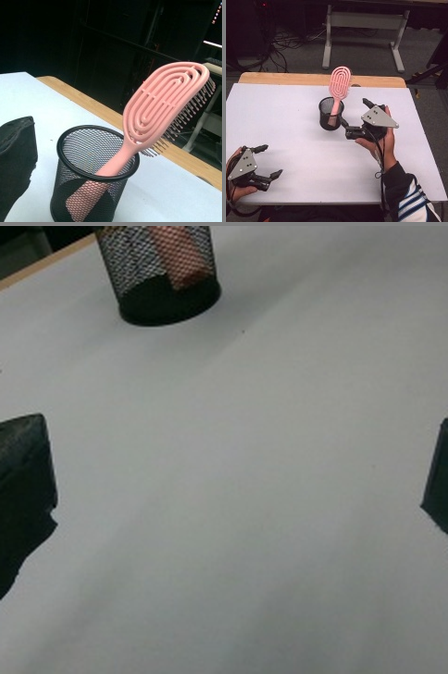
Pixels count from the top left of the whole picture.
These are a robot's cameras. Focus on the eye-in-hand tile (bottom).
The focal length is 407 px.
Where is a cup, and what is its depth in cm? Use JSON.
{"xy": [159, 273], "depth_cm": 29.3}
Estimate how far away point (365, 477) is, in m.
0.175
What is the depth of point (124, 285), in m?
0.296
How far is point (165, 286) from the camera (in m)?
0.301
